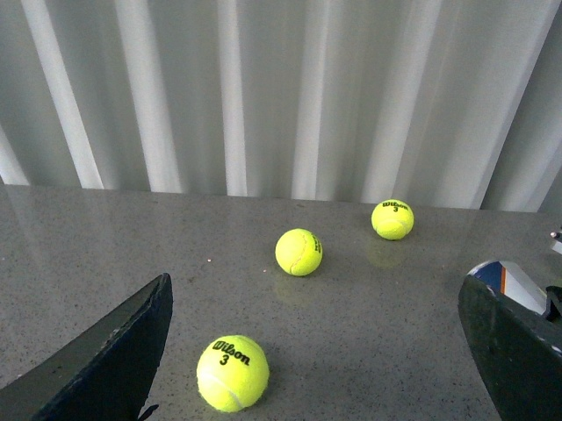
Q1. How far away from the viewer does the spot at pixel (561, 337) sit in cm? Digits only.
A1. 7.3

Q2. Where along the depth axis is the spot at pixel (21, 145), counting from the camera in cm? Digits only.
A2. 67.5

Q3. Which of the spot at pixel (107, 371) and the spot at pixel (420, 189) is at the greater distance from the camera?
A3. spot at pixel (420, 189)

